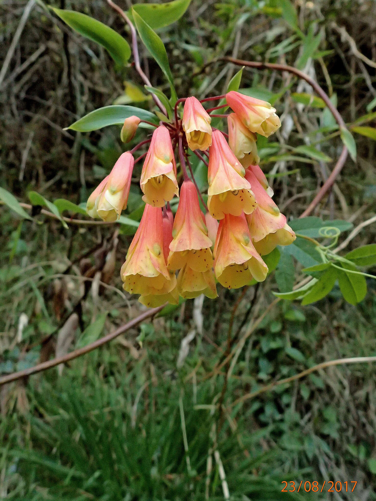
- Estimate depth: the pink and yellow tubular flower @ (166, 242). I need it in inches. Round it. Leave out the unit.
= 10
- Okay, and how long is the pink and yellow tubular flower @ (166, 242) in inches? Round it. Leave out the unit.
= 2
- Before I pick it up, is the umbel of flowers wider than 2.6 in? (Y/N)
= Y.
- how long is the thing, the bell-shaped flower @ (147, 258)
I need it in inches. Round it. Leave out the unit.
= 2
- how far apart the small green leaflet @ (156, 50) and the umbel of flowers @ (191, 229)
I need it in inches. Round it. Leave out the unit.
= 4
